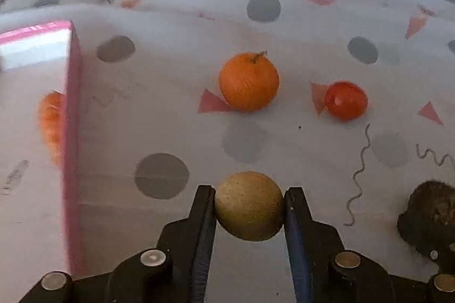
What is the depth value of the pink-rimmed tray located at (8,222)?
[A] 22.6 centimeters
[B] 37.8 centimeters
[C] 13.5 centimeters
C
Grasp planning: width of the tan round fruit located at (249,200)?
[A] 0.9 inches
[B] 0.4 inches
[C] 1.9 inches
A
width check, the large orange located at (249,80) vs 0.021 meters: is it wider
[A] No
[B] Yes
B
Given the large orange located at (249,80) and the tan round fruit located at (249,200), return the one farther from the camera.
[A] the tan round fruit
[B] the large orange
B
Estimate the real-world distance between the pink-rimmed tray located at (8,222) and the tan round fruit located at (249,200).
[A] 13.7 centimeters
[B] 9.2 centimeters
A
